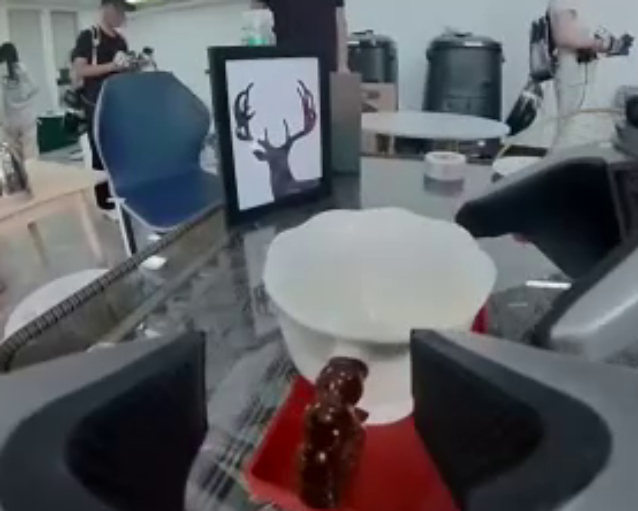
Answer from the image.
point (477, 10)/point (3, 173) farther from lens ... point (477, 10)
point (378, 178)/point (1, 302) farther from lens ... point (1, 302)
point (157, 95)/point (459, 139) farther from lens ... point (157, 95)
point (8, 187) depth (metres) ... 0.897
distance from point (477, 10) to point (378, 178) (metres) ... 2.770
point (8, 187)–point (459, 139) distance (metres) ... 1.368
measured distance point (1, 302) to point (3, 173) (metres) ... 1.127
